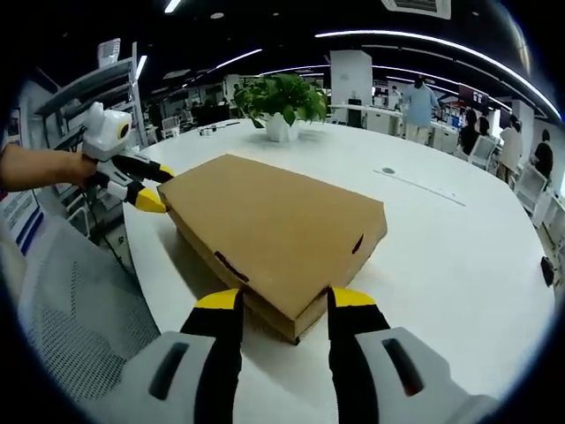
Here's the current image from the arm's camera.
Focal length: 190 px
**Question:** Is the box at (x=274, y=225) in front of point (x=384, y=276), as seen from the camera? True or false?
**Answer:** true

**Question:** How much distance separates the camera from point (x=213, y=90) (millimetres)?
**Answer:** 5263mm

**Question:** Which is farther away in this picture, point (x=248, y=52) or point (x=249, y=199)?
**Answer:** point (x=248, y=52)

